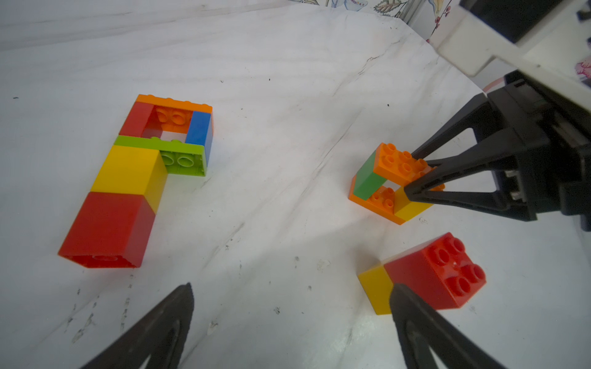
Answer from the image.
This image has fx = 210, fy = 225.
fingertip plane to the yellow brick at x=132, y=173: 7.1 cm
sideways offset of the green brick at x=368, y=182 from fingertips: right by 7.0 cm
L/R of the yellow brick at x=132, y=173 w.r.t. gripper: left
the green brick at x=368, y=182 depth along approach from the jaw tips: 10.9 cm
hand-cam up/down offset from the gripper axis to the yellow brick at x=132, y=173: up by 2.5 cm
